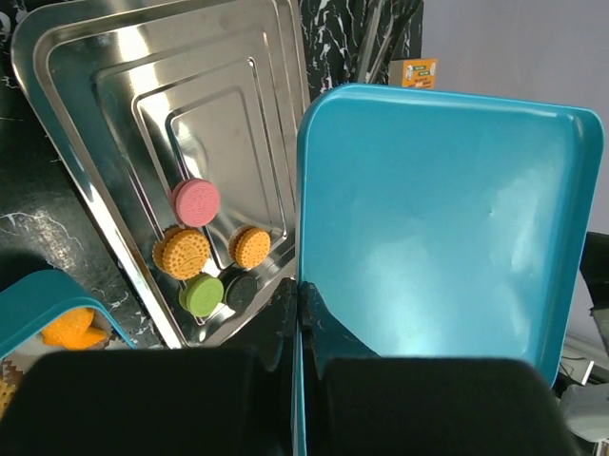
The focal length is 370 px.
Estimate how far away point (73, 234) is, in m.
0.272
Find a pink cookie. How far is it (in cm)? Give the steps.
Location: (195, 195)
Endpoints: (196, 179), (196, 226)
Apparent span = 226 - 179 = 47 px
Real span: about 4.5 cm
Distance from the camera = focal length * real span / apparent span = 370 * 4.5 / 47 = 35.4 cm
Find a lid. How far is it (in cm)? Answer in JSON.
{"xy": [447, 201], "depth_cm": 17.7}
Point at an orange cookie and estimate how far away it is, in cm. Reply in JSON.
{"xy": [252, 247], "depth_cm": 41.5}
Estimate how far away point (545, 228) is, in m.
0.211
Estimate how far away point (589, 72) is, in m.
0.537
